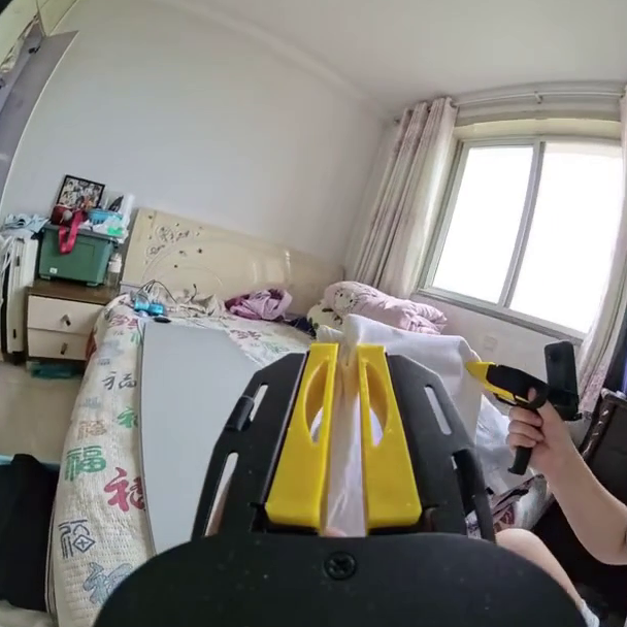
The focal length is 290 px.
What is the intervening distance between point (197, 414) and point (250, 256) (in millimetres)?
1979

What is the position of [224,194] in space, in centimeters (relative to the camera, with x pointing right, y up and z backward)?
(-78.4, 103.2, -237.0)

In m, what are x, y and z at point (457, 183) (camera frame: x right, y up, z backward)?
(1.344, 1.287, -2.425)

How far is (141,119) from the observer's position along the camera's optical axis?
73.44 inches

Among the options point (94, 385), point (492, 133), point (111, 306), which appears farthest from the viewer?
point (492, 133)

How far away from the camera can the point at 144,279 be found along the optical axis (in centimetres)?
207.1

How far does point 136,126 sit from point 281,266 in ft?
5.95

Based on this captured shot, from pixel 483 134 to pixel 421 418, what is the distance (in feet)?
10.46

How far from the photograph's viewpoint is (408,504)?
0.185 ft

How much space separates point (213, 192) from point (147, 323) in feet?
4.52

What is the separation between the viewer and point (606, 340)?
40.35 inches

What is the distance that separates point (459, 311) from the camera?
6.616ft

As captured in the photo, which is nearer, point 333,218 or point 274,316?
point 274,316

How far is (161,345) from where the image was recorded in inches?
46.65

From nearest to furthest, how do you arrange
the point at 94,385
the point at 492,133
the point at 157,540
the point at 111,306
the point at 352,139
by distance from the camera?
the point at 157,540 < the point at 94,385 < the point at 111,306 < the point at 492,133 < the point at 352,139

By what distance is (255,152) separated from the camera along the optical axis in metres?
2.42

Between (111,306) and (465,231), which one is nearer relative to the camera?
(111,306)

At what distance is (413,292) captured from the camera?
2.47 m

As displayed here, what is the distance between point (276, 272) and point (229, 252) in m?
0.49

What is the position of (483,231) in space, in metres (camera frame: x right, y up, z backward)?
(1.444, 0.741, -2.189)

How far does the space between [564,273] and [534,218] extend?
0.53 m

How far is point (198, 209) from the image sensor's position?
2.28 meters

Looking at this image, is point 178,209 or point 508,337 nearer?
point 508,337
